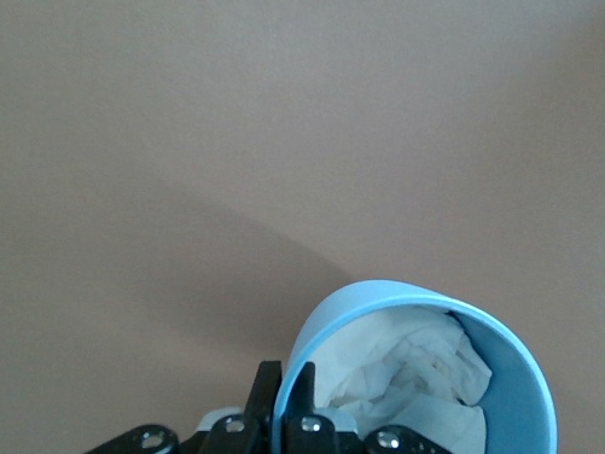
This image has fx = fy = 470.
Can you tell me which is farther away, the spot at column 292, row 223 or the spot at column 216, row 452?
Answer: the spot at column 292, row 223
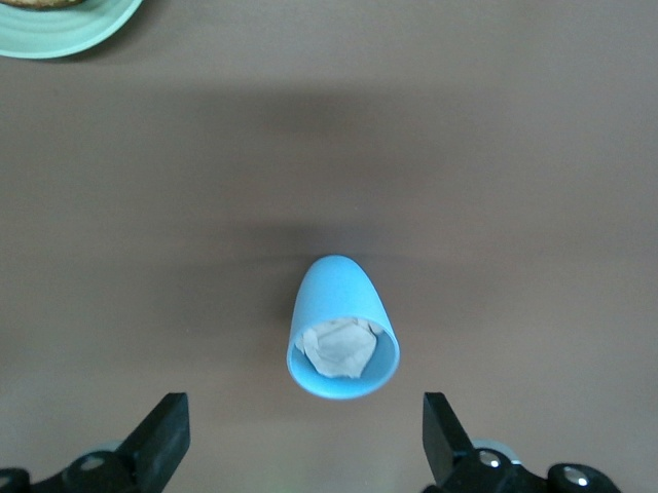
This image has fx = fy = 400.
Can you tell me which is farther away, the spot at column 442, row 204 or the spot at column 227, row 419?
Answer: the spot at column 227, row 419
